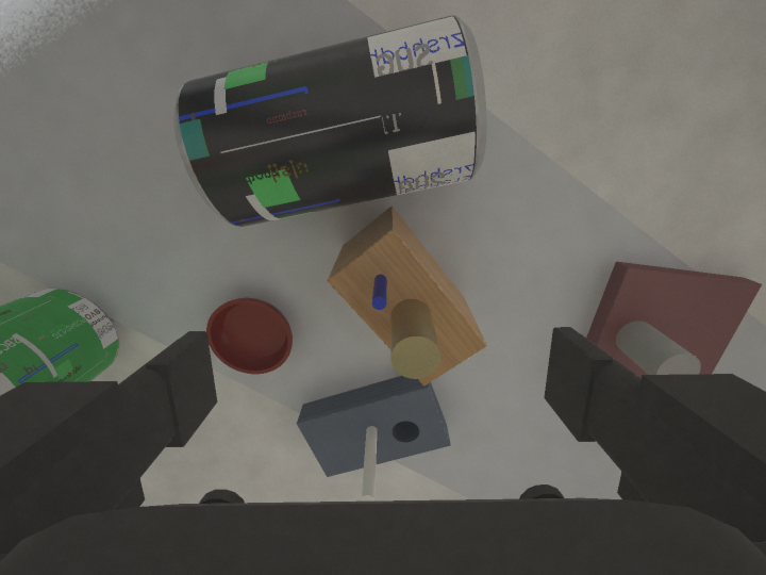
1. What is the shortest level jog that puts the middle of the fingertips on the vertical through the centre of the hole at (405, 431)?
12.4 cm
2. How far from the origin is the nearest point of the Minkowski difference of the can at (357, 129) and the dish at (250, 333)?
5.4 cm
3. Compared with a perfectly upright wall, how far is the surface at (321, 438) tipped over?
90 deg
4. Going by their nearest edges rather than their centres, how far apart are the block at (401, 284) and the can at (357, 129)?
1.0 cm
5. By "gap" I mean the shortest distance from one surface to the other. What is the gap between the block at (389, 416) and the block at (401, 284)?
3.3 cm
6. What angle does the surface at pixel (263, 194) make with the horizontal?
33 deg
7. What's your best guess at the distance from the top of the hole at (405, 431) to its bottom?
1.6 cm
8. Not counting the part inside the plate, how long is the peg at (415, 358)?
3.5 cm
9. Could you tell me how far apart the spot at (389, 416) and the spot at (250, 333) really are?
11.0 cm
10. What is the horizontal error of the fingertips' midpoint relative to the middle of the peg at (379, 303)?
0.6 cm
